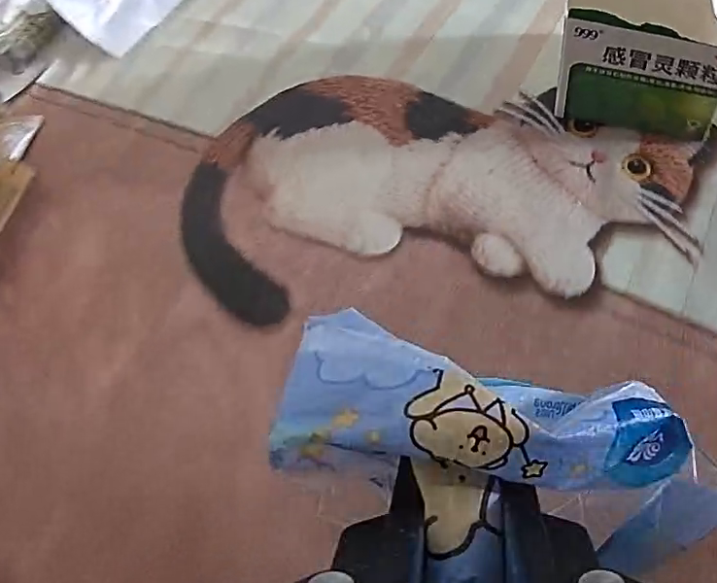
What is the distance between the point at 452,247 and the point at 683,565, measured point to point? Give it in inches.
7.2 inches
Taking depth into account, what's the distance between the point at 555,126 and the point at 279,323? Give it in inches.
7.1 inches
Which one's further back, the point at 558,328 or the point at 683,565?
the point at 558,328
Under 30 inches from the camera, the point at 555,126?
yep
